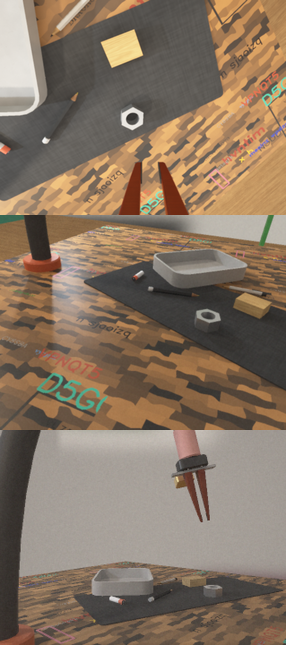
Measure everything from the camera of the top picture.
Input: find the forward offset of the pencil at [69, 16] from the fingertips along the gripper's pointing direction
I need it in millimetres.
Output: 144 millimetres
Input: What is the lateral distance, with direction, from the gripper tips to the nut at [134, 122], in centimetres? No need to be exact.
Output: left: 2 centimetres
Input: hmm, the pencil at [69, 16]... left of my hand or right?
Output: left
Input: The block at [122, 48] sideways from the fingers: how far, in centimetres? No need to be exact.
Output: left: 4 centimetres
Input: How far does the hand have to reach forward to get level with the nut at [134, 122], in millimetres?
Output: 167 millimetres
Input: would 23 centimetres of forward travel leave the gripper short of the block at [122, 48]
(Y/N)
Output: N
